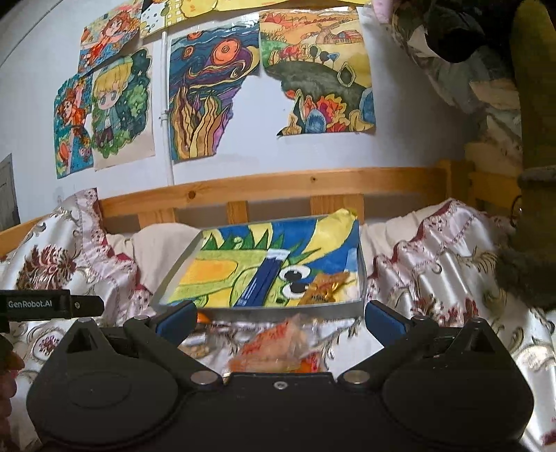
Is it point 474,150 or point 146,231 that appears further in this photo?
point 146,231

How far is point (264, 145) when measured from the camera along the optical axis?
59.0 cm

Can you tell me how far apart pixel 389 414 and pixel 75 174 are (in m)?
0.995

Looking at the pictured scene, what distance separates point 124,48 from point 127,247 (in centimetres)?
62.3

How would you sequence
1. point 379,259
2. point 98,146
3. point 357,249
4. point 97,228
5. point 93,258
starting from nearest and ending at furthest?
point 379,259 → point 357,249 → point 93,258 → point 97,228 → point 98,146

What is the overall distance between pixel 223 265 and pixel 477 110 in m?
0.558

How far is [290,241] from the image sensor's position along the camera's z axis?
0.525 m

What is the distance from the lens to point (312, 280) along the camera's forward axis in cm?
41.5

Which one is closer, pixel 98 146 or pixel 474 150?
pixel 474 150

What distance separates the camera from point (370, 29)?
459 mm

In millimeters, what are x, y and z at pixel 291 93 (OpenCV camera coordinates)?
(25, -346, 545)

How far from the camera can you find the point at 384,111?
1.733 feet

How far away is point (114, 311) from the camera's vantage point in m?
0.390

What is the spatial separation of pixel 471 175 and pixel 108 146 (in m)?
0.966

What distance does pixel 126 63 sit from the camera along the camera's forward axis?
54.3 cm

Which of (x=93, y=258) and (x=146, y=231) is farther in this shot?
(x=146, y=231)

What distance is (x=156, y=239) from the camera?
0.556m

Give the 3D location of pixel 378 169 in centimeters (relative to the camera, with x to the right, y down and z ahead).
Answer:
(20.7, -15.0, 51.1)

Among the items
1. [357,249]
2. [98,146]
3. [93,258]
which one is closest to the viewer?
[357,249]

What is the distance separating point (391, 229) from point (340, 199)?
13.8cm

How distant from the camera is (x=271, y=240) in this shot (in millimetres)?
542

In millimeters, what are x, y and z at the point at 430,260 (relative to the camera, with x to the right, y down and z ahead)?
(215, 30, 330)

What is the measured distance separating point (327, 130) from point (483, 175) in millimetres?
368
